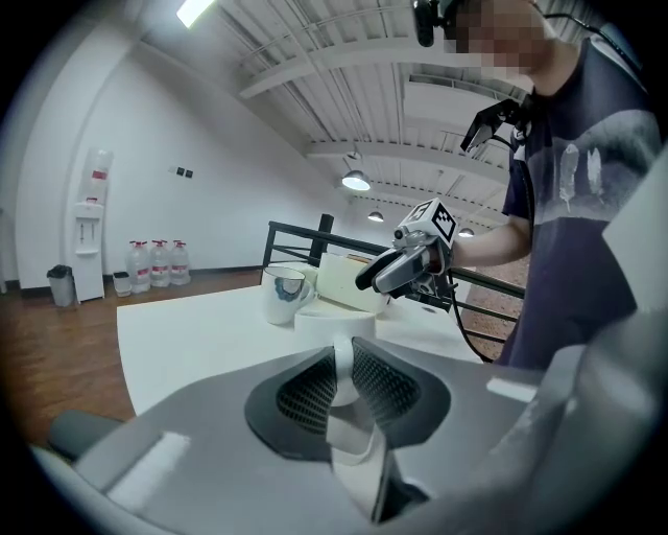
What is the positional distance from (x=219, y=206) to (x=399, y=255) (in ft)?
8.912

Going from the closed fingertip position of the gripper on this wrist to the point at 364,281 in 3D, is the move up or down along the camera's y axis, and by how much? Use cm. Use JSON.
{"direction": "up", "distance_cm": 2.6}

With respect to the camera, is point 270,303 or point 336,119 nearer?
point 270,303

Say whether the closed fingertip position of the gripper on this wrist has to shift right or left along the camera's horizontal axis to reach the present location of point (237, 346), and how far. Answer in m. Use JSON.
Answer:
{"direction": "left", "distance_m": 0.150}

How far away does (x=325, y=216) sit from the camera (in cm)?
245.0

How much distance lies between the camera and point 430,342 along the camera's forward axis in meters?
0.331

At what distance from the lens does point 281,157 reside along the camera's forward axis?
2.676 m

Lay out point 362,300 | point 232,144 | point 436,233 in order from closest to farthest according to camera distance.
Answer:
point 436,233 → point 362,300 → point 232,144

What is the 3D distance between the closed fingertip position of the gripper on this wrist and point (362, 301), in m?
0.309

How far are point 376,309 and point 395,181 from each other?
190.75 inches

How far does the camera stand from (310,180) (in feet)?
12.019

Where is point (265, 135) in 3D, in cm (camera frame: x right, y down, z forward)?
(-126.9, -229.8, 218.2)

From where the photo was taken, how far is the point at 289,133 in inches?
101.51

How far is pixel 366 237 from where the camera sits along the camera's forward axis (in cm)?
576.5

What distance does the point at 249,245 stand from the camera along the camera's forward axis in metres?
2.723

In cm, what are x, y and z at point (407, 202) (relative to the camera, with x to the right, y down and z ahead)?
(246.4, -221.3, 506.9)

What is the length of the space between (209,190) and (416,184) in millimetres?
4768

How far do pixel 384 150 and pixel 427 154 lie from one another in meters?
0.793

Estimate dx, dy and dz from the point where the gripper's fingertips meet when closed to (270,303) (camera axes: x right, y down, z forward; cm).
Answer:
(-12.2, 1.3, 14.5)

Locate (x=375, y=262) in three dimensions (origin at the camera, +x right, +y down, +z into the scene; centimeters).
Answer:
(6.6, -0.4, 26.9)

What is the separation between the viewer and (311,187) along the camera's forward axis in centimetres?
379.0

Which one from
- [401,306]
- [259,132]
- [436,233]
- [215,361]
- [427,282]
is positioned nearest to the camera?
[215,361]

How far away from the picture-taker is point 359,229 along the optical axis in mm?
5840

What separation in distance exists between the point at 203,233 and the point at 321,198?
3.235 meters

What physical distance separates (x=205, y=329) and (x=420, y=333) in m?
0.463

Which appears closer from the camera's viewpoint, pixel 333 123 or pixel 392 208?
pixel 333 123

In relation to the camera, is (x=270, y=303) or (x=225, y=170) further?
(x=225, y=170)
